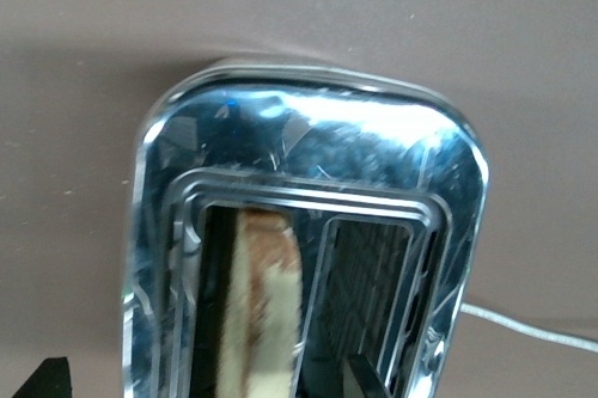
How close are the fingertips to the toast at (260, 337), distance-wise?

roughly 0.024 meters

